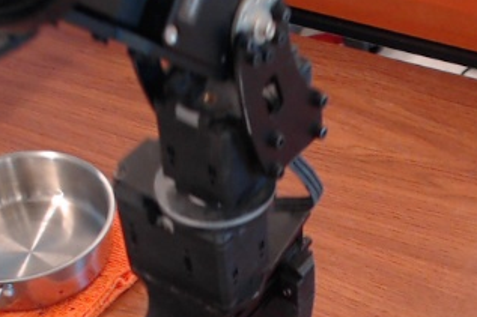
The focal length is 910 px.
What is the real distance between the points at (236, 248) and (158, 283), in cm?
4.0
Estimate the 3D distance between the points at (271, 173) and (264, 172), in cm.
1.1
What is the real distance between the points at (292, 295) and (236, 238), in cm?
6.5
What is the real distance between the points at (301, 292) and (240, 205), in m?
0.08
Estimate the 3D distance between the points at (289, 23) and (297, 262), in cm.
12.1
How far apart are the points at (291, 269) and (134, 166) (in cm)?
8.1
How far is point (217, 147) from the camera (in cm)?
27.1
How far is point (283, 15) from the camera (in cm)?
25.0
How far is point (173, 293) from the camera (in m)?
0.33
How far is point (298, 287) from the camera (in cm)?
35.6
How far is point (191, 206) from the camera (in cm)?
28.9
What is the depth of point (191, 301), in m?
0.32
